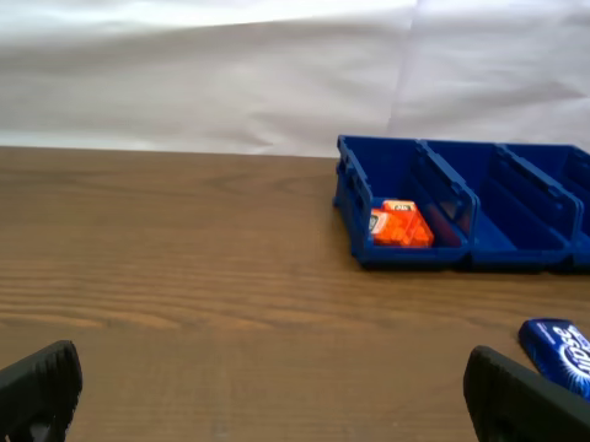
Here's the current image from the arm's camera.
The blue packet lies to the gripper's right.
The fingertips would come level with the blue packet after a forward move of 0.141 m.
